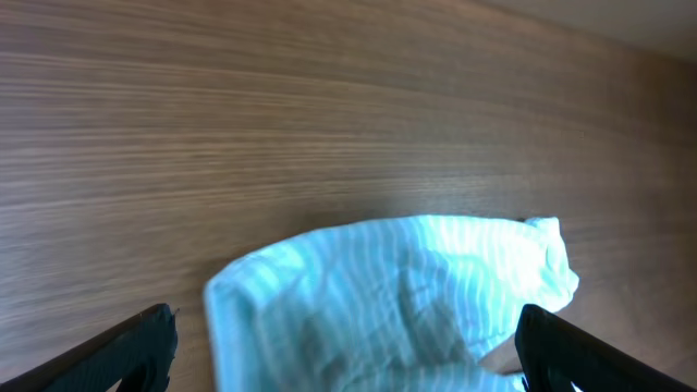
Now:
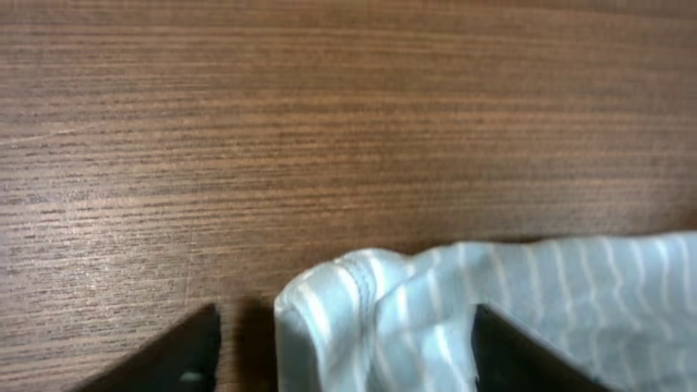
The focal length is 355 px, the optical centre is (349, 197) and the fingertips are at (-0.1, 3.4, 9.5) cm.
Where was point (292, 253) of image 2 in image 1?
[205, 228]
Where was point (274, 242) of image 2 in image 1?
[194, 221]
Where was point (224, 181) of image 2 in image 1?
[158, 185]
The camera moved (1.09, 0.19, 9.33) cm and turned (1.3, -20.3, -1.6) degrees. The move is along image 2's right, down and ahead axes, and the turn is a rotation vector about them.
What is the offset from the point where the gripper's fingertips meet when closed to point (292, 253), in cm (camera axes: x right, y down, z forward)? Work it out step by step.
Match in image 1: (205, 228)
Lens distortion: small
With the camera's turn undone = (205, 228) rotated by (-1.3, 20.3, 1.6) degrees = (337, 232)
Shift in x = 337 - 292 = 45 px
Pixels from centre = 337 - 349 = -12 px
Depth = (focal length × move right - pixels from centre × move ahead) / shift = (355 × 1.09 - (-12) × 9.33) / 45 = (386.95 - (-111.96)) / 45 = 498.91 / 45 = 11.1 cm
Right of the camera = (x - centre x) × depth / focal length = (292 - 349) × 11.1 / 355 = -1.8 cm
Down from the camera = (y - centre y) × depth / focal length = (253 - 197) × 11.1 / 355 = 1.8 cm
Offset = (right, down, depth) - fingertips = (-1.8, 1.8, 11.1) - (-0.1, 3.4, 9.5) = (-1.7, -1.6, 1.6) cm
Would closing now pinch that exact spot? no
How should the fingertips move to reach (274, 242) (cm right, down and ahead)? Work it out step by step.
Match in image 1: (194, 221)
Lens distortion: small
With the camera's turn undone = (194, 221) rotated by (-1.3, 20.3, 1.6) degrees = (328, 225)
Shift in x = 328 - 274 = 54 px
Pixels from centre = 328 - 349 = -21 px
Depth = (focal length × move right - pixels from centre × move ahead) / shift = (355 × 1.09 - (-21) × 9.33) / 54 = (386.95 - (-195.93)) / 54 = 582.88 / 54 = 10.8 cm
Right of the camera = (x - centre x) × depth / focal length = (274 - 349) × 10.8 / 355 = -2.3 cm
Down from the camera = (y - centre y) × depth / focal length = (242 - 197) × 10.8 / 355 = 1.4 cm
Offset = (right, down, depth) - fingertips = (-2.3, 1.4, 10.8) - (-0.1, 3.4, 9.5) = (-2.2, -2.0, 1.3) cm
Would closing now pinch that exact spot? no
